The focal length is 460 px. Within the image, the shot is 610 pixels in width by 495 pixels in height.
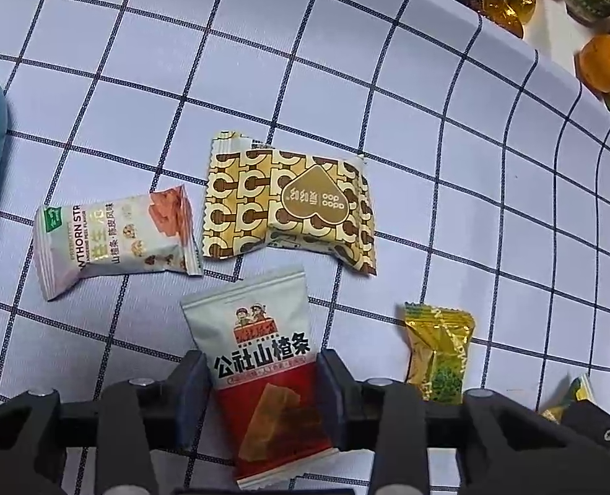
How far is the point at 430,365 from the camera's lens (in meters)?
0.171

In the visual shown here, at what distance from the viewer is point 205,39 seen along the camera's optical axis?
0.607ft

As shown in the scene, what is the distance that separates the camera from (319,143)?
19.6cm

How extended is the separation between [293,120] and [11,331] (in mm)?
144

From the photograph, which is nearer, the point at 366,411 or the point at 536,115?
the point at 366,411

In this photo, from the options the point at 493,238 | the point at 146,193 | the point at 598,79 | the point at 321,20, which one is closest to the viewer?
the point at 146,193

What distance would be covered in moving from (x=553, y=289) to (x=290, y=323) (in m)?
0.151

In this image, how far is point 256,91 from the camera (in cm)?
19.1

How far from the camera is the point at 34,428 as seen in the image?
7.1 cm

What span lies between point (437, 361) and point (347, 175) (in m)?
0.080

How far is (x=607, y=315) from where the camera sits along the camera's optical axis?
0.227 m

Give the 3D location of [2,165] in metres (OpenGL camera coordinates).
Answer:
(-0.121, 0.034, -0.156)

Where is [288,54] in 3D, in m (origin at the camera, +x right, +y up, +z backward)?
(-0.006, 0.086, -0.195)

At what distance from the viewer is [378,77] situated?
0.205 m

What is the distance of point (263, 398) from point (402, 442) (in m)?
0.078

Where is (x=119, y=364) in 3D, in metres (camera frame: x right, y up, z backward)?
(-0.067, -0.043, -0.155)

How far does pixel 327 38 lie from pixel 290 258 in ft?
0.334

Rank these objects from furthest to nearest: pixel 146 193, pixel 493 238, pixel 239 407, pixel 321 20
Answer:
1. pixel 493 238
2. pixel 321 20
3. pixel 146 193
4. pixel 239 407

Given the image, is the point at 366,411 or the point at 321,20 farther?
the point at 321,20

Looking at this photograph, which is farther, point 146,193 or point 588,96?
point 588,96

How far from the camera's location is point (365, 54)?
7.91 inches

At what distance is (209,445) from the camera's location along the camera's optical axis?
0.157 metres
